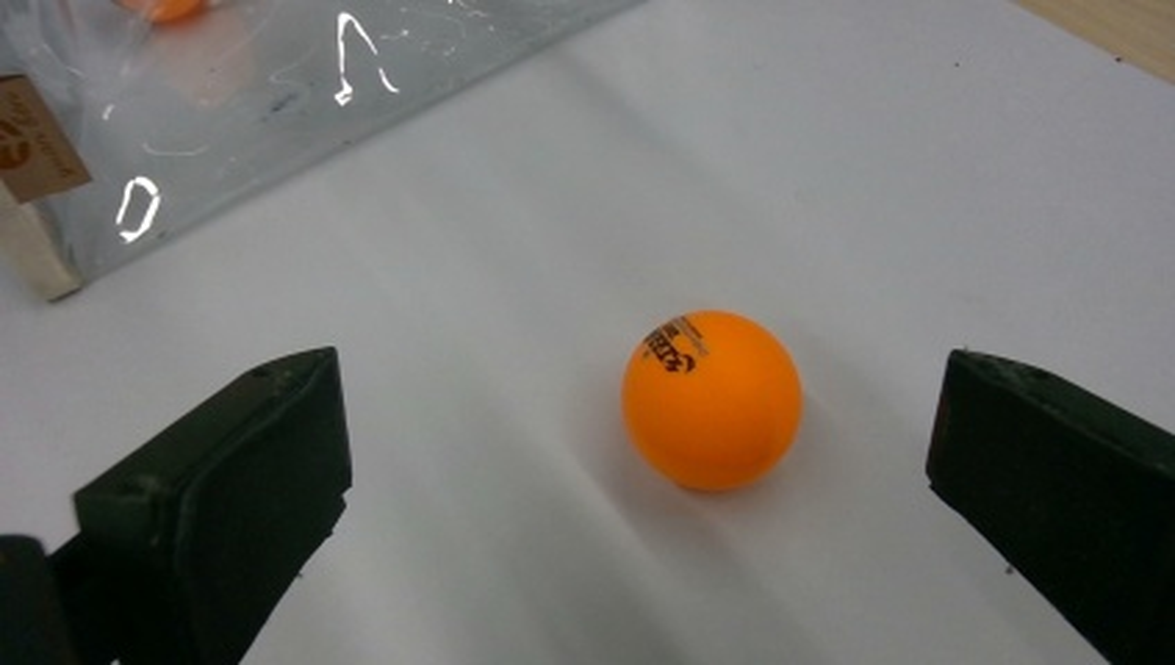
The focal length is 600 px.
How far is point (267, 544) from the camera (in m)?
0.07
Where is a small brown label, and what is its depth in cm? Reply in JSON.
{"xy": [42, 170], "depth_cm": 16.1}
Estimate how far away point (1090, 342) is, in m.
0.17
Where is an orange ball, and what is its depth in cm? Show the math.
Position in the image: (710, 378)
Edge pixels: (647, 335), (775, 463)
Size in pixels = sqrt((775 - 647)**2 + (463 - 335)**2) = 181 px
Real size ~ 3.8 cm
Distance = focal length * real size / size in pixels = 600 * 3.8 / 181 = 12.6 cm
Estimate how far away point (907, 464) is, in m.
0.15
